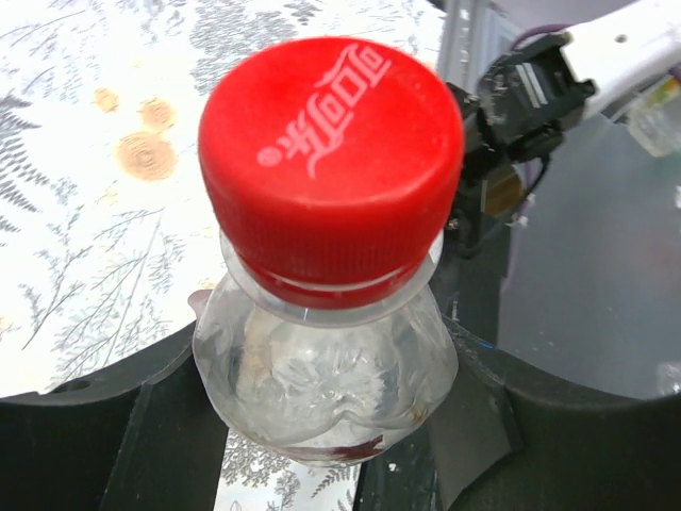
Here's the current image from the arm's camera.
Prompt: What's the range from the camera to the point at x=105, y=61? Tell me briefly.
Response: Approximately 0.333 m.

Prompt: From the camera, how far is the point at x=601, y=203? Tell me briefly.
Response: Looks like 0.554 m.

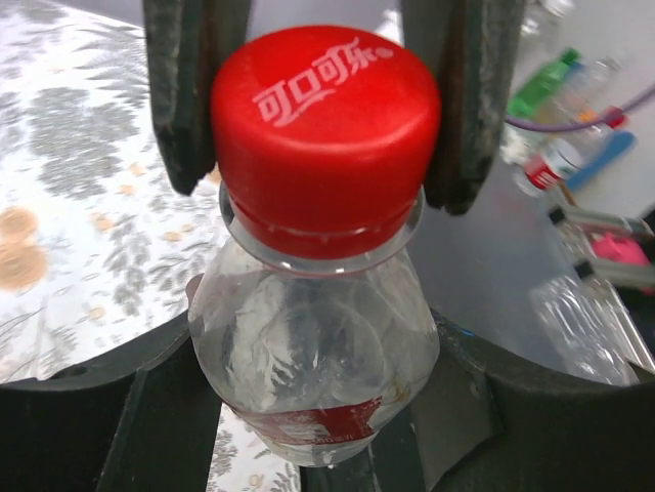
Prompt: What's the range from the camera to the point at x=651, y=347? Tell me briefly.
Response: Approximately 0.727 m.

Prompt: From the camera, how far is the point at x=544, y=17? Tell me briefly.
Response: Looks like 0.663 m.

